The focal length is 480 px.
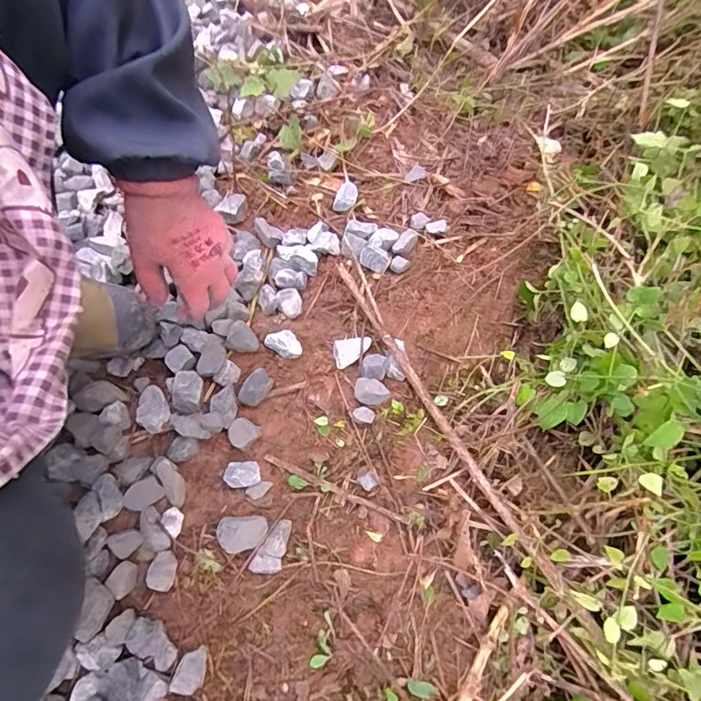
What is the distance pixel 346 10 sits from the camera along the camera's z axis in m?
0.965

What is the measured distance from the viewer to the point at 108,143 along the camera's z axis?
1.041 feet

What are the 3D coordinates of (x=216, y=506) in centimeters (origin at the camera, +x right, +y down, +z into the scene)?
(-13.4, 15.6, 47.5)

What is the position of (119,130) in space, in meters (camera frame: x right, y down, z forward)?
(-0.155, -0.147, 0.319)

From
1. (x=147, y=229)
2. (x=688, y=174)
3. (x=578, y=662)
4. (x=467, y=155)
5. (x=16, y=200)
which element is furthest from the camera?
(x=467, y=155)

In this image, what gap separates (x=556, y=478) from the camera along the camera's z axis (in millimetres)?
519

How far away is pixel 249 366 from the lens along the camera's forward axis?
0.552 m

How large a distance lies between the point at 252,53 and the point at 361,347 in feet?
1.953

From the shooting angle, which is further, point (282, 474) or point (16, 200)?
point (282, 474)

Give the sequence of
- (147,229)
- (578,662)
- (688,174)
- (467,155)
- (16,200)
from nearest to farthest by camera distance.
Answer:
(16,200) < (147,229) < (578,662) < (688,174) < (467,155)

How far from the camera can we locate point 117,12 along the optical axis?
0.301m

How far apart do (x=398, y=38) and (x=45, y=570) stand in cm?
97.0

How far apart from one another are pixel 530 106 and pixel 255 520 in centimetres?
80.4

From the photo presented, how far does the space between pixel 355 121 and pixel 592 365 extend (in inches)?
21.73

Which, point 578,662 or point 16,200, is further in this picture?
point 578,662

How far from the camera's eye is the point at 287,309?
598 millimetres

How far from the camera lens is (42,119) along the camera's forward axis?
10.02 inches

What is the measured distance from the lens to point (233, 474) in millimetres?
472

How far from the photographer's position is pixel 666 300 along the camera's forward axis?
1.384 feet

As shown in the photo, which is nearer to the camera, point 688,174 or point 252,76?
point 688,174

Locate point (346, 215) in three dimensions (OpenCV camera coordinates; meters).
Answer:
(-0.006, -0.196, 0.691)

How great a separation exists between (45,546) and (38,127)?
215 mm

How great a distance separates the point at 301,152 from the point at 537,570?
0.659 metres
